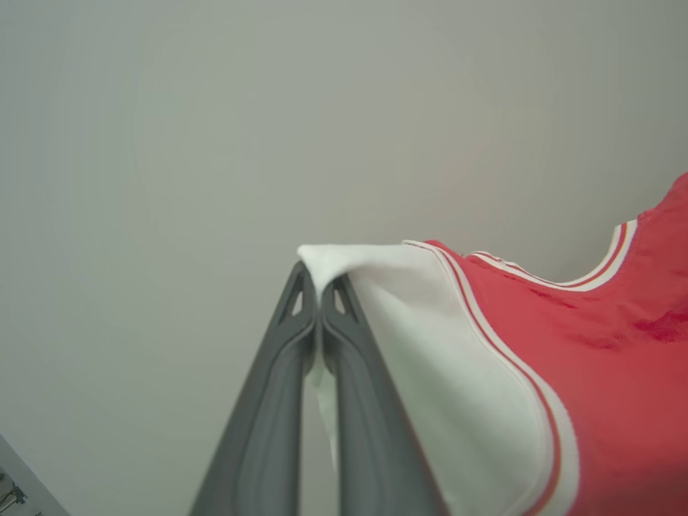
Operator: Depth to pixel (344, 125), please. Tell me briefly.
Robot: Depth: 36 centimeters.
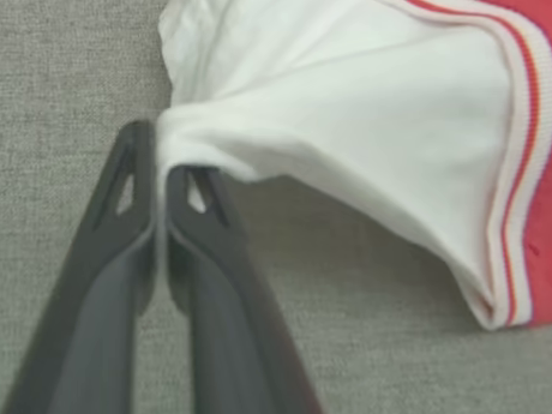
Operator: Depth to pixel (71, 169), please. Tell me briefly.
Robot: Depth: 15 centimeters.
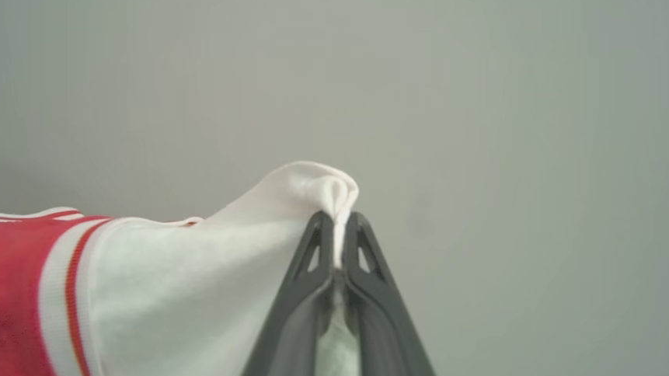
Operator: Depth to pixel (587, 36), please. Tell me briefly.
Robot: Depth: 31 centimeters.
